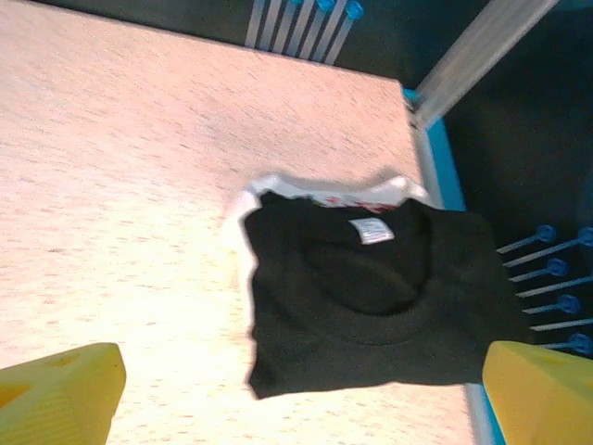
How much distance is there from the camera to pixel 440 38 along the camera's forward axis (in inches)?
18.37

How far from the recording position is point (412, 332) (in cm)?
28.3

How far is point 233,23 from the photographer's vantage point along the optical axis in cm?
43.3

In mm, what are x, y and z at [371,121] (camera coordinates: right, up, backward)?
(97, 139, -482)

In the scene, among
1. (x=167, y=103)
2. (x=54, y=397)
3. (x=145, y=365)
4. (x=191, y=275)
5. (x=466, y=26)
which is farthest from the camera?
(x=466, y=26)

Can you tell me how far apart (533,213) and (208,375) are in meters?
0.37

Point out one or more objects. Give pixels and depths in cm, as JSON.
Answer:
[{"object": "inside-out t-shirt", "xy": [371, 315], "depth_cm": 26.9}, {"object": "aluminium post", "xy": [473, 56], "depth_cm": 46.2}]

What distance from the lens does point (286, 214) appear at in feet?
0.95

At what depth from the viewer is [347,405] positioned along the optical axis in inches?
13.11

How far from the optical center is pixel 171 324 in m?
0.32

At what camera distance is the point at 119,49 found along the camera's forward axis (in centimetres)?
40.7

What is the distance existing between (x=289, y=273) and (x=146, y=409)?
16.0 centimetres

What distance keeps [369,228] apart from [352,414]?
0.569 feet

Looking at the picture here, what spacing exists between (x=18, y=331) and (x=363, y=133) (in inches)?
16.14

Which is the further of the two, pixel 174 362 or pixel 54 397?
pixel 174 362

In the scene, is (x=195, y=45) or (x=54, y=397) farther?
(x=195, y=45)

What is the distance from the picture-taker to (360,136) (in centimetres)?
46.6

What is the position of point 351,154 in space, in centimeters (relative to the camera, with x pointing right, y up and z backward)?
(6.7, 8.9, -45.0)
